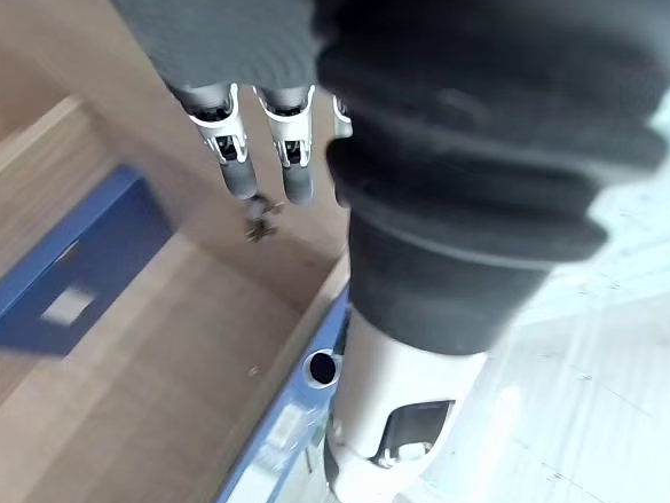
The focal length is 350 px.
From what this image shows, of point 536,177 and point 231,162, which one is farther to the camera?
point 231,162

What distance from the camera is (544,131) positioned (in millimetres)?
43

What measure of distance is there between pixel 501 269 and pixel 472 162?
0.019 metres

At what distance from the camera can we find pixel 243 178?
6.65 inches

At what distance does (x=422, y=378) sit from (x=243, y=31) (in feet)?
0.236

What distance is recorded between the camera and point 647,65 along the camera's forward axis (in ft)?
0.132

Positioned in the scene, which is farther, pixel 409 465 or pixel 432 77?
pixel 409 465

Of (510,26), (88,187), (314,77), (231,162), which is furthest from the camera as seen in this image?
(88,187)

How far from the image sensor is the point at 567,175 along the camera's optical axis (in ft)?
0.163

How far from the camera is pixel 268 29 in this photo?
62 millimetres

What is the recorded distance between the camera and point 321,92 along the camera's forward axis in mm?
261

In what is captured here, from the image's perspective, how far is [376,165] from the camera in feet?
0.189

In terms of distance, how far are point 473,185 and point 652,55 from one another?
0.023 meters

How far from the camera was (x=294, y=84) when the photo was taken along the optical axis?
0.083 m

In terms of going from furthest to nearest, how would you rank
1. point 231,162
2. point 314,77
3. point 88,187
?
1. point 88,187
2. point 231,162
3. point 314,77

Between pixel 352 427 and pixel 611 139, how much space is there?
0.232ft

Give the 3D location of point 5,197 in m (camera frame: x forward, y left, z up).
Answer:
(0.392, 0.369, 0.060)

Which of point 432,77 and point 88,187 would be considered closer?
point 432,77

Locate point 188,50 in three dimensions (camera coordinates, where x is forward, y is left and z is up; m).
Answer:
(0.067, 0.028, 0.038)

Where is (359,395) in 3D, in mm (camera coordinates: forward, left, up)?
(71, -5, -30)

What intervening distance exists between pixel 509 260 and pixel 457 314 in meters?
0.013

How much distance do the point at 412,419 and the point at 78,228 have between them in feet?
1.794

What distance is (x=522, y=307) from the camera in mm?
66
